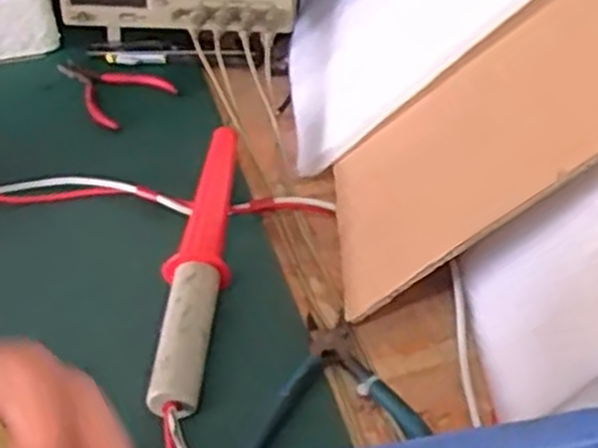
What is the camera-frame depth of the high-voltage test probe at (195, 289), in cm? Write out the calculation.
Opposite edges: (217, 127), (181, 418)
Physical size across the view ≈ 20.6 cm
Apparent size = √((217 − 181)² + (418 − 127)²) = 293 px
Focal length ≈ 820 px
Distance from the camera = focal length × physical size / apparent size = 820 × 20.6 / 293 = 57.7 cm
